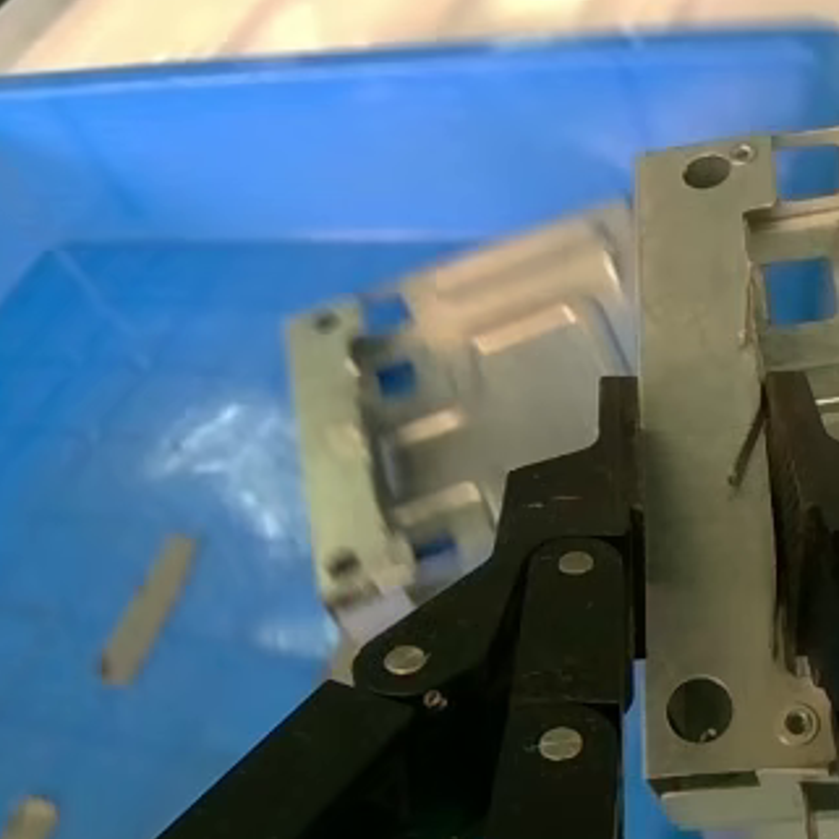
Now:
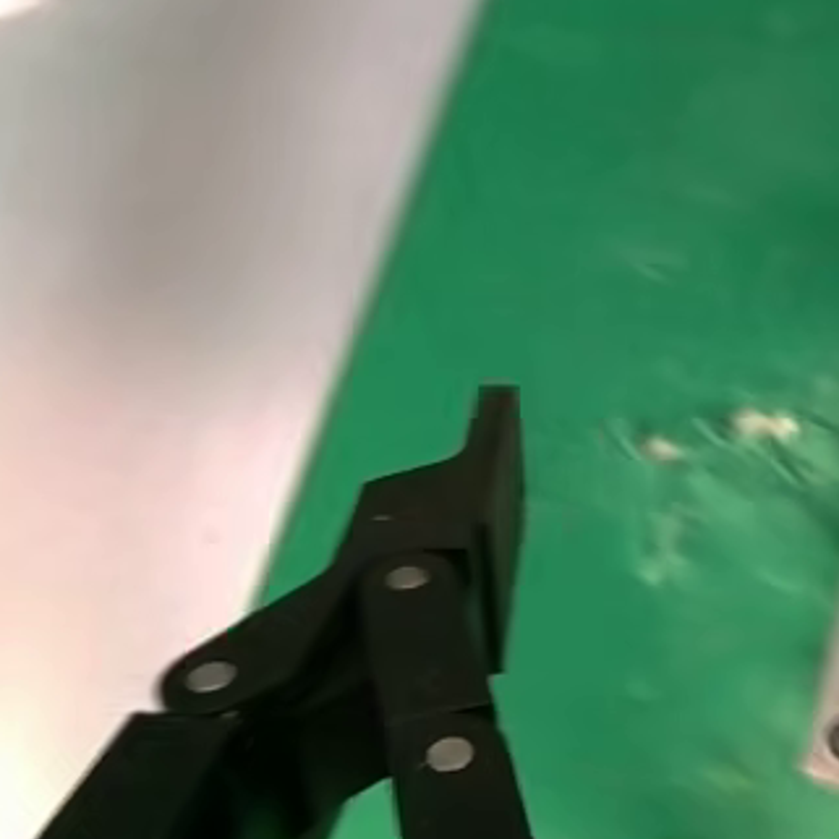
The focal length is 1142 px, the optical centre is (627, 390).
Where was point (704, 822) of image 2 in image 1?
out of view
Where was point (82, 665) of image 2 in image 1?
out of view
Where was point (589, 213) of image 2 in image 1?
out of view
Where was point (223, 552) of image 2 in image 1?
out of view
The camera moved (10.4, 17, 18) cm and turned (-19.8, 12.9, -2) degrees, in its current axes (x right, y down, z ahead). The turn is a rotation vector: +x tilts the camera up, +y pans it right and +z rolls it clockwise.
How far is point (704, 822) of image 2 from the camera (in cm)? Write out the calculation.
Same point in image 1: out of view, so can't triangulate
Estimated depth ≈ 23.2 cm
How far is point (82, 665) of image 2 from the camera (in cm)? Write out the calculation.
Same point in image 1: out of view, so can't triangulate
Estimated depth ≈ 33.0 cm
